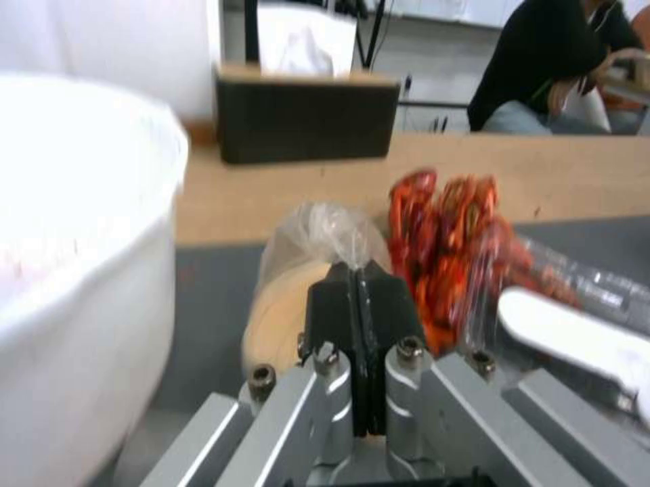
(1) Please determine how far apart the spot at (296, 180) and the spot at (236, 218) are. Answer in centimetres. A rough figure will do.
Solution: roughly 9 centimetres
(2) I want the depth gap: how far behind the spot at (451, 331) is the spot at (296, 180)? Answer in centimetres. A rough figure will do.
Solution: roughly 17 centimetres
(3) Depth-wise, which is further back, the spot at (359, 381) or the spot at (59, 104)?
Solution: the spot at (59, 104)
(4) Are the camera and the spot at (148, 174) separated by more than 14 centimetres?
Solution: yep
(5) If I'm looking through this camera, how far away is the spot at (236, 218)? Answer in centimetres. A rough figure will do.
Solution: roughly 31 centimetres
